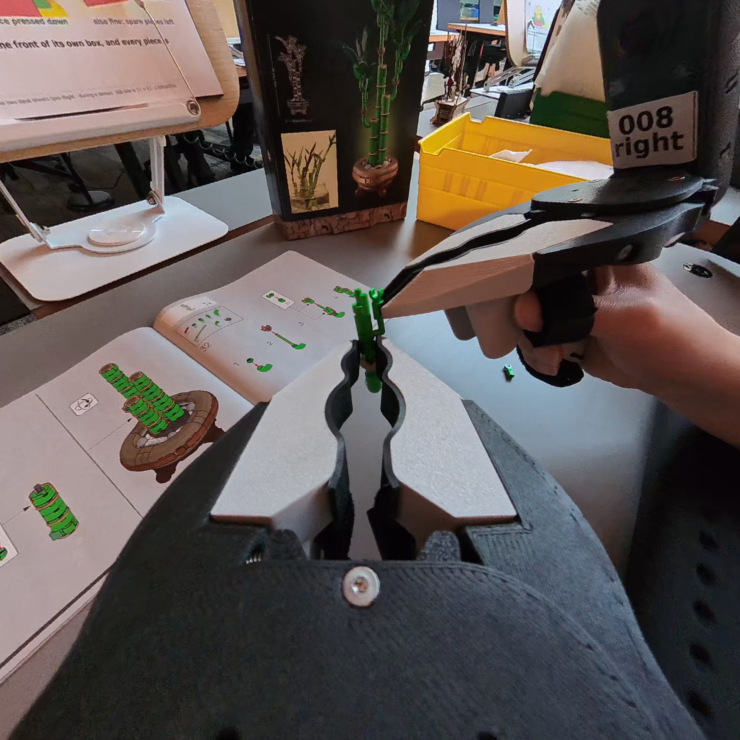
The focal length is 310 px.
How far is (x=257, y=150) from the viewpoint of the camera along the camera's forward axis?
2535mm

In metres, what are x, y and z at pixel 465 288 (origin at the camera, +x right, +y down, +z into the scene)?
(0.040, -0.034, 0.131)

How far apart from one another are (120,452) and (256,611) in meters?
0.239

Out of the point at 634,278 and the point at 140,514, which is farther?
the point at 140,514

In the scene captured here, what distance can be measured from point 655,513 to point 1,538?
40.8 cm

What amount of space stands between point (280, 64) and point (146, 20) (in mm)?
117

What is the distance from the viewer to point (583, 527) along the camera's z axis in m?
0.062

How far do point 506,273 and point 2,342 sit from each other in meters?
0.417

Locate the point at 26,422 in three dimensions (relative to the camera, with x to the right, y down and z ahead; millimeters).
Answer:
(-258, 40, 233)

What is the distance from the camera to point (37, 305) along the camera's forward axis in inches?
12.42

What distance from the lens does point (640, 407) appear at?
10.96 inches

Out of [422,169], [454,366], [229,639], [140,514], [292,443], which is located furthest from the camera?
[422,169]

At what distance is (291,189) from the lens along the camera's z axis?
0.380 metres

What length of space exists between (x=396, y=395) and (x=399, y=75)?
42.2cm

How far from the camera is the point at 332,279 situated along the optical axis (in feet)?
1.228

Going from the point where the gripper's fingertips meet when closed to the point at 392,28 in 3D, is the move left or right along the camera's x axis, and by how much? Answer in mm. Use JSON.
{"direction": "right", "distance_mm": 23}

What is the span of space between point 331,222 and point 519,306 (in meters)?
0.355

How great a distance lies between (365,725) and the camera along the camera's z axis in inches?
1.48

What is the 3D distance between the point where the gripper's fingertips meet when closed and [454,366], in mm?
166

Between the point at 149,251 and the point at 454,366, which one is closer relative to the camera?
the point at 454,366

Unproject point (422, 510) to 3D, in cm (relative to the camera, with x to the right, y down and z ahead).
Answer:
(1.1, 3.0, 6.7)

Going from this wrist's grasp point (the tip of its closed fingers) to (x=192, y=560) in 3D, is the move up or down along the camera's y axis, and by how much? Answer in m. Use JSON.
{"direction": "down", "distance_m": 0.050}

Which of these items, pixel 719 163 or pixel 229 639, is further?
pixel 719 163

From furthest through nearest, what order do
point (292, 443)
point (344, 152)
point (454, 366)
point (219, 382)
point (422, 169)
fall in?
1. point (422, 169)
2. point (344, 152)
3. point (454, 366)
4. point (219, 382)
5. point (292, 443)

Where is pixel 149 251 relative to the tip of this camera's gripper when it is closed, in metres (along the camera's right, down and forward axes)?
(-0.270, -0.131, 0.228)

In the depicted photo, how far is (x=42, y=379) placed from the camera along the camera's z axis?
259 mm

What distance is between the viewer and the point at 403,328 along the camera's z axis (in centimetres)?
32.7
